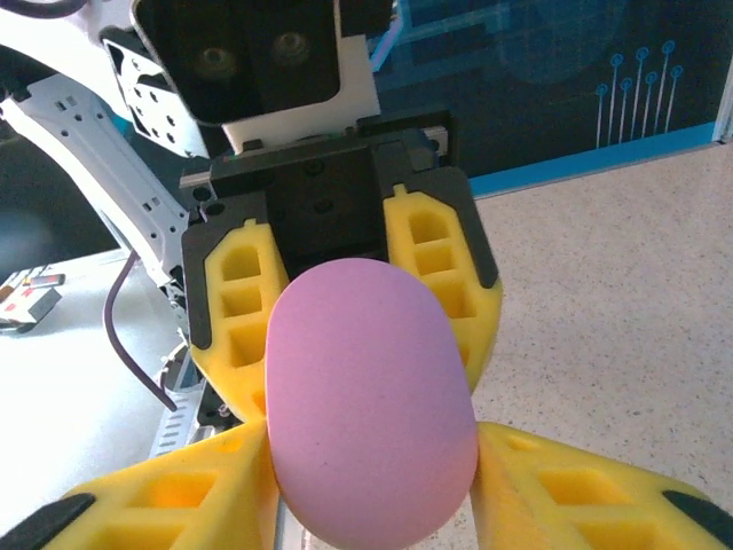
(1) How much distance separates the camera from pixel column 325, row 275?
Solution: Somewhere near 9.8 centimeters.
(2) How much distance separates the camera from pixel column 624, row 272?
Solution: Somewhere near 50.9 centimeters.
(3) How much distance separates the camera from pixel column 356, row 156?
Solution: Somewhere near 14.1 centimeters.
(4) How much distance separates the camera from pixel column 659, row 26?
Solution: Somewhere near 63.7 centimeters.
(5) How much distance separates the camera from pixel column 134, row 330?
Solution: Somewhere near 64.7 centimeters.
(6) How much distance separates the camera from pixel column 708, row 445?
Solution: Somewhere near 35.0 centimeters.
